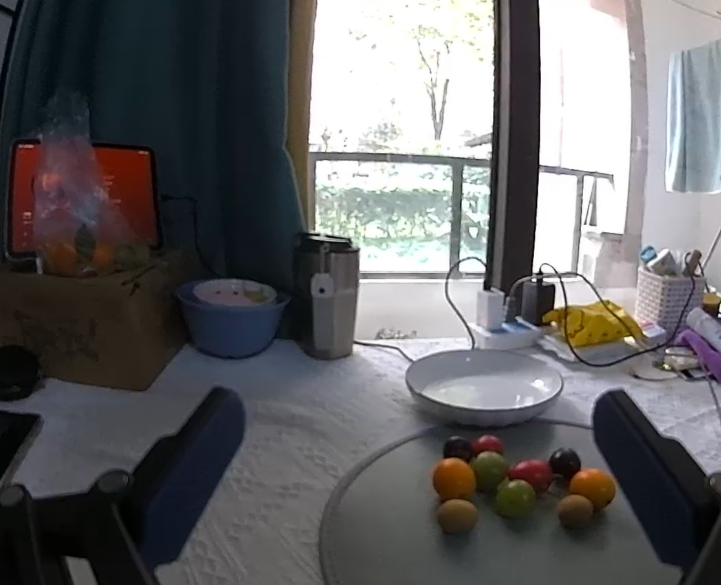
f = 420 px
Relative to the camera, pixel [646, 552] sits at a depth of 8 in.
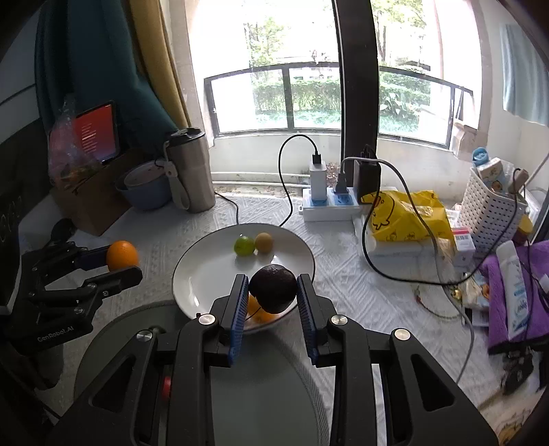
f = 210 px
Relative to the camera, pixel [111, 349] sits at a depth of 7 in.
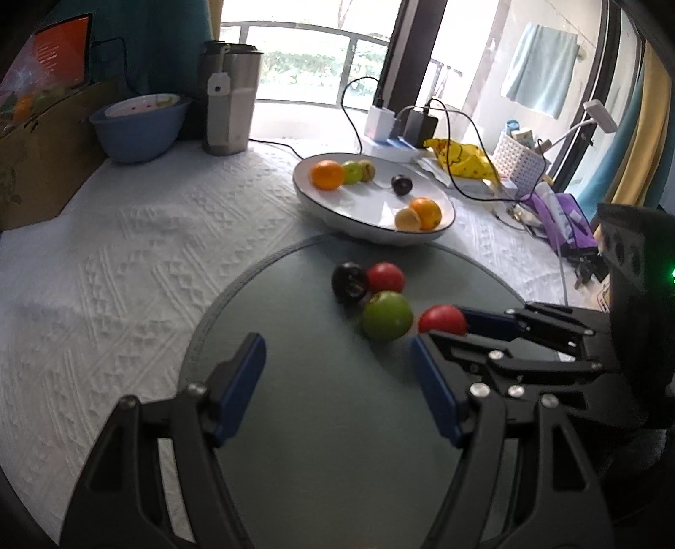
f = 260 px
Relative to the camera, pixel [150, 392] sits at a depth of 4 in.
